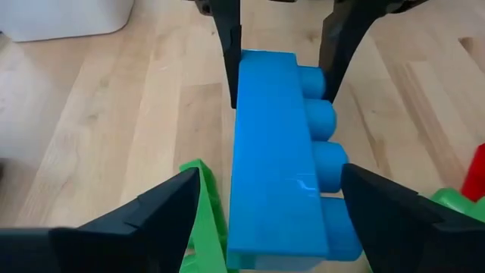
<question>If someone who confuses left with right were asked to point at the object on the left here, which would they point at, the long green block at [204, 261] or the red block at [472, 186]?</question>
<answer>the red block</answer>
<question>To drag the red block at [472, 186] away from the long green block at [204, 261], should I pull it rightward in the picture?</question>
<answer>yes</answer>
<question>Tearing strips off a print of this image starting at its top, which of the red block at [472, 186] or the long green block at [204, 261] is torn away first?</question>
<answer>the red block</answer>
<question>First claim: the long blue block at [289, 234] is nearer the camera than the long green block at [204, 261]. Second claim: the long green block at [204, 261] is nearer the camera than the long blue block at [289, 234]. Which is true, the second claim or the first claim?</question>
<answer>the first claim</answer>
